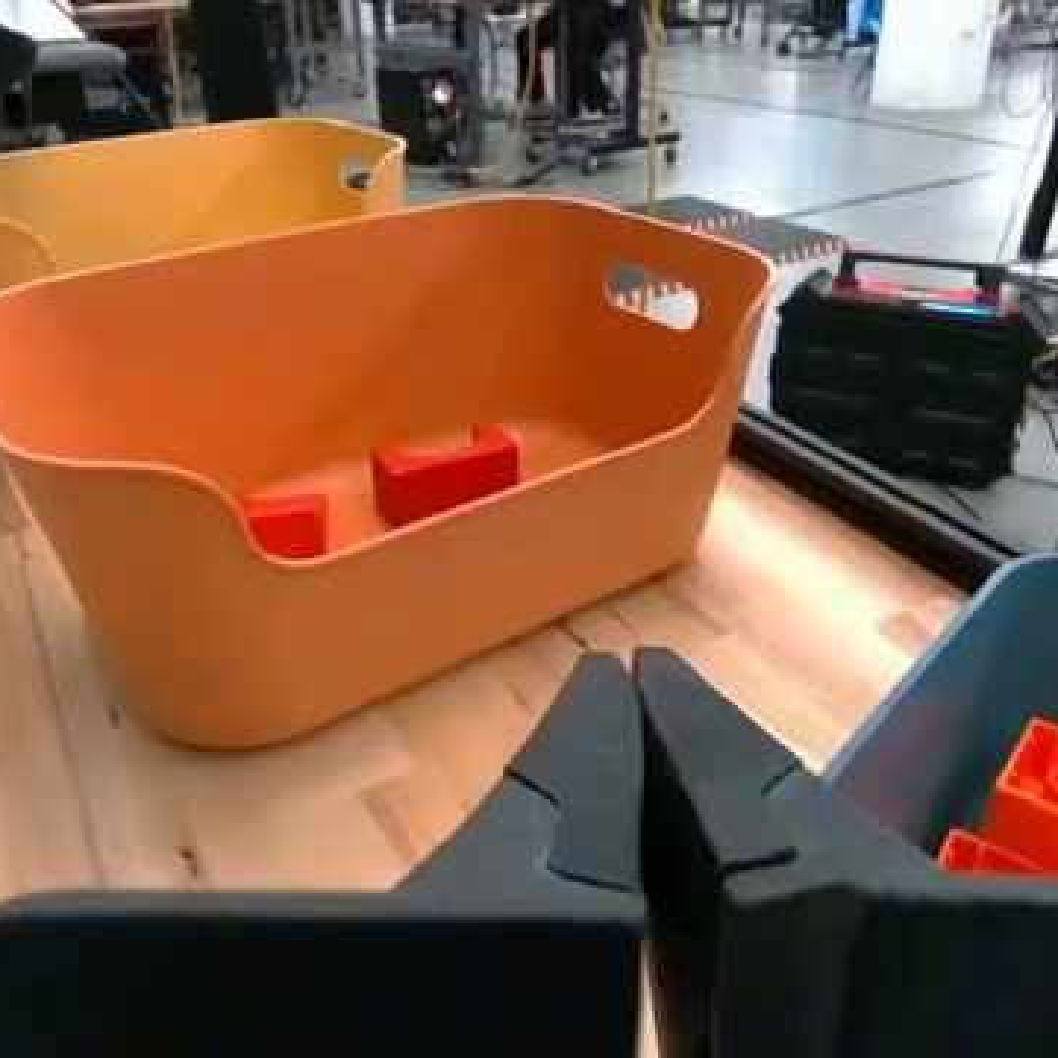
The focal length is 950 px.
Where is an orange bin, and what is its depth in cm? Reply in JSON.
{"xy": [192, 380], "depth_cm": 40.8}
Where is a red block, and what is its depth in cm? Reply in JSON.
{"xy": [433, 483], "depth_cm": 41.8}
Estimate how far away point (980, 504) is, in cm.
214.2
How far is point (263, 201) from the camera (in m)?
0.698
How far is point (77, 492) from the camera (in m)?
0.239
